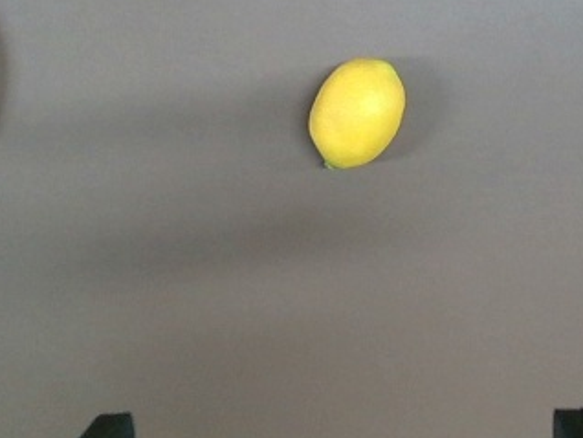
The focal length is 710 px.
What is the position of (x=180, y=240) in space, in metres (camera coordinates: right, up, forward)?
(-0.088, -0.017, 0.600)

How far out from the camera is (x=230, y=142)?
569mm

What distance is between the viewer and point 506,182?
545 mm

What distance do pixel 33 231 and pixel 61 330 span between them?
89mm

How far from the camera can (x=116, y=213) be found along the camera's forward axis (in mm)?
601

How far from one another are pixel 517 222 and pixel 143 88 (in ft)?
1.028

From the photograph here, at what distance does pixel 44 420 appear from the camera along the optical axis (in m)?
0.668

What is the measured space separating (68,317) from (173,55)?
0.793ft

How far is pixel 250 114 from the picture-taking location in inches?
22.06

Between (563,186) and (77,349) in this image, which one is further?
(77,349)

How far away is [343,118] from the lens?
493 mm

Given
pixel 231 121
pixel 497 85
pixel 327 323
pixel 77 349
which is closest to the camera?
pixel 497 85

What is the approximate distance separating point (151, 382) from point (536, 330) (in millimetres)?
330

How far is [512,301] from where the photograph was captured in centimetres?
57.3

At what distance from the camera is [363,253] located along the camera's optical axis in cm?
58.0

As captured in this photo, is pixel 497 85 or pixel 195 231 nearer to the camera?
pixel 497 85

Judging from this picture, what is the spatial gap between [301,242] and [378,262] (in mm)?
65

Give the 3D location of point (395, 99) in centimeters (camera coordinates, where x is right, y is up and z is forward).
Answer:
(7.3, 8.4, 49.1)

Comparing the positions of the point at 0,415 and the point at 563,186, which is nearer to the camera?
the point at 563,186

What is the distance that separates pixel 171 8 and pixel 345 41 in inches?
5.29

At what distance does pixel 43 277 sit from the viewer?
2.059 feet

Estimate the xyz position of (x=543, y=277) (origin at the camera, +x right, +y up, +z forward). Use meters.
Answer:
(0.206, -0.048, 0.563)

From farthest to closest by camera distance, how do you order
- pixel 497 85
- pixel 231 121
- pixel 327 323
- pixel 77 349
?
pixel 77 349
pixel 327 323
pixel 231 121
pixel 497 85
